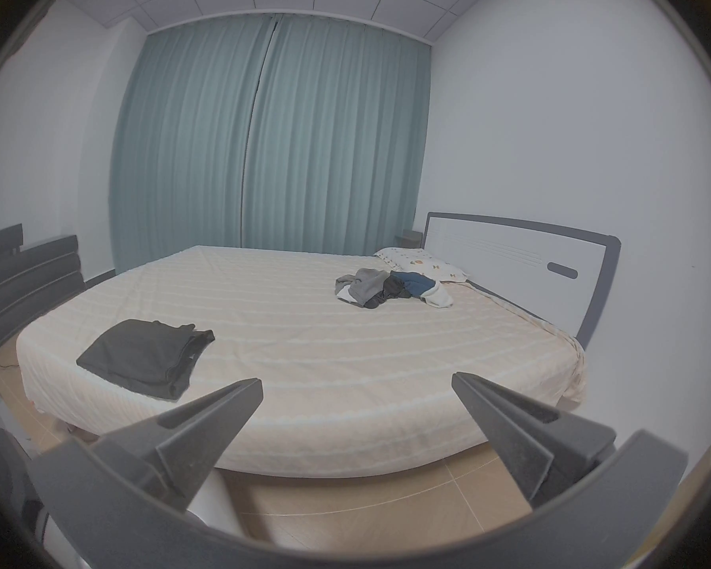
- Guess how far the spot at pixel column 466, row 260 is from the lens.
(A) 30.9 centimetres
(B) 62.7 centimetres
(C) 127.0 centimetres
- (C) 127.0 centimetres
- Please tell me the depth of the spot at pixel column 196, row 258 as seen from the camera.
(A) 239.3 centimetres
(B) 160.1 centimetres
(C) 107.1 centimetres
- (C) 107.1 centimetres
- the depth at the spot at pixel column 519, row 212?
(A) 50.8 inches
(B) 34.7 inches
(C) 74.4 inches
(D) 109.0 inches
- (B) 34.7 inches
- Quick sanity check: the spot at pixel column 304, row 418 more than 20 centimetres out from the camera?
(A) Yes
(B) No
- (A) Yes
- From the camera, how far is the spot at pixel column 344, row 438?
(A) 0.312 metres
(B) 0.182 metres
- (A) 0.312 metres
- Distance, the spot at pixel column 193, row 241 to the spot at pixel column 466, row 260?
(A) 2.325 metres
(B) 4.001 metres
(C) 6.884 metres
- (A) 2.325 metres
